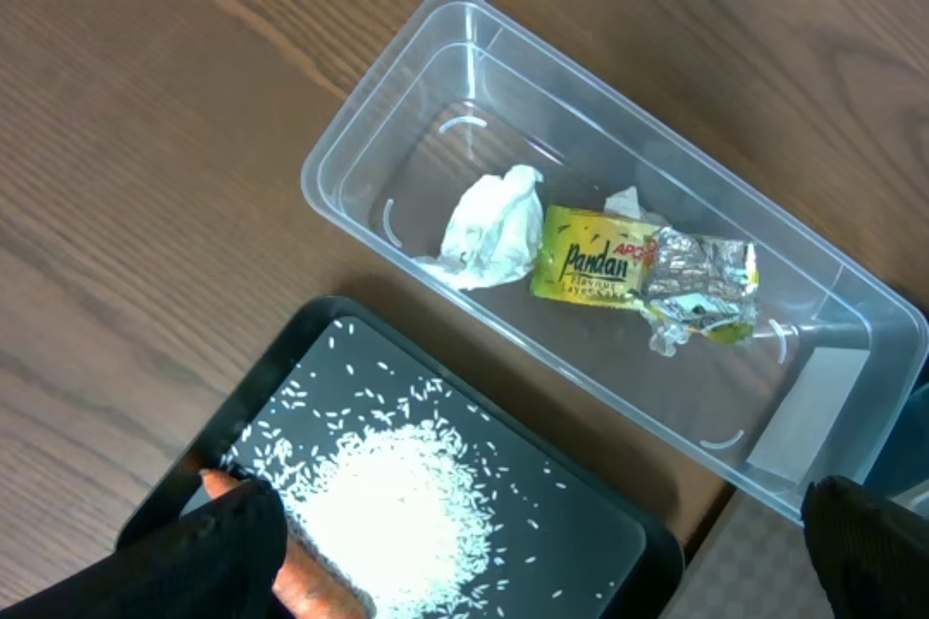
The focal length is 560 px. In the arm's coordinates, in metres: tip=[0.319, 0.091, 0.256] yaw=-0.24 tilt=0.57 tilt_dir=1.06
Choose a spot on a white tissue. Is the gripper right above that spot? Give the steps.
White tissue: pixel (492, 231)
Spot straight below the gripper: (468, 399)
Error right in the picture ~ 0.010 m
Error up in the picture ~ 0.100 m
Picture right, in the arm's axes = (cos(yaw), sin(yaw)) = (cos(-0.24), sin(-0.24)) = (0.971, -0.238)
Picture up, in the arm's axes = (-sin(yaw), cos(yaw)) = (0.238, 0.971)
Move = error right * picture right + error up * picture up = 0.010 * (0.971, -0.238) + 0.100 * (0.238, 0.971) = (0.034, 0.095) m
Target = tip + move = (0.319, 0.091) + (0.034, 0.095) = (0.353, 0.186) m
Length of the move = sqrt(0.034**2 + 0.095**2) = 0.101 m
Lined up (within 0.02 m)? 0.101 >= 0.02, so no
